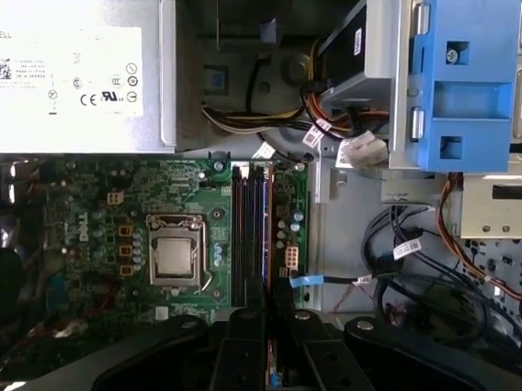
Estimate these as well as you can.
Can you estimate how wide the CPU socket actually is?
The CPU socket: about 4.8cm.
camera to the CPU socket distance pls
About 32.6cm.
